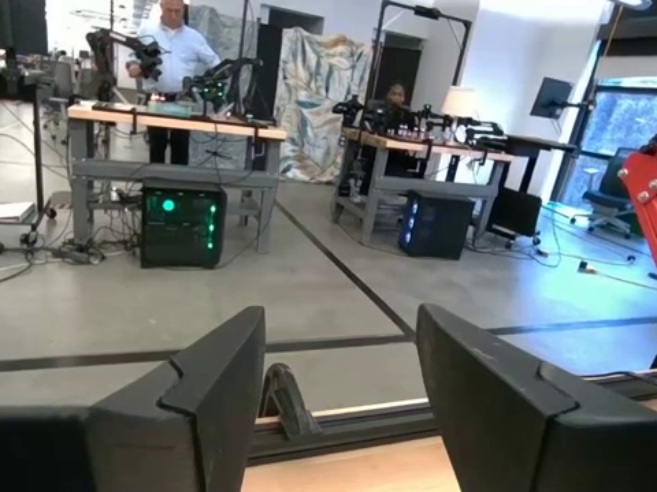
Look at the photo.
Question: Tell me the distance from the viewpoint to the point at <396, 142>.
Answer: ~3.19 m

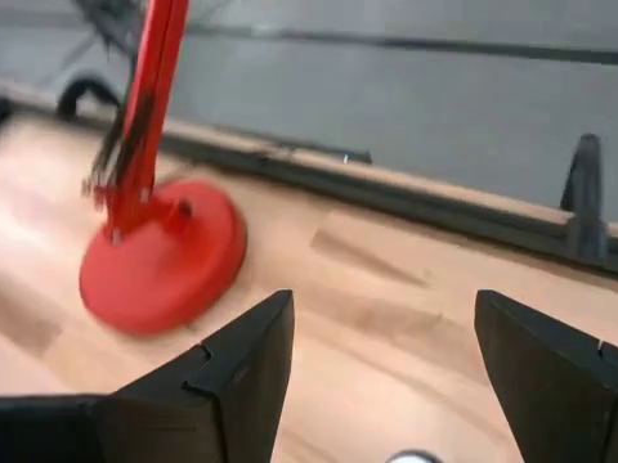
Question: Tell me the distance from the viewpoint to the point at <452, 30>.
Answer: ~1.81 m

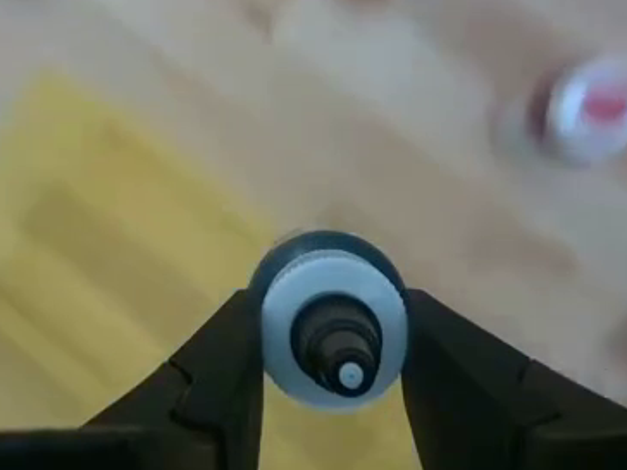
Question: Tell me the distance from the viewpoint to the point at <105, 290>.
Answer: ~0.32 m

